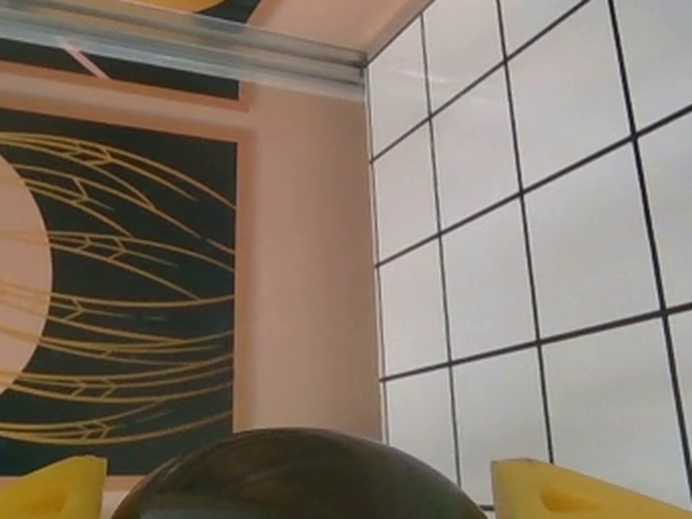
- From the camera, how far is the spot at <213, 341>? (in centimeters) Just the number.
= 70.3
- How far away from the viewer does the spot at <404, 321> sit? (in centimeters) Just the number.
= 66.1
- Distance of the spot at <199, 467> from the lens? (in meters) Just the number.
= 0.092
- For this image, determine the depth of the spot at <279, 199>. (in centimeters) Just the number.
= 76.6
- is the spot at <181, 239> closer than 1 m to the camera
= Yes.
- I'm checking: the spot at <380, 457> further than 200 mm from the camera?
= No.
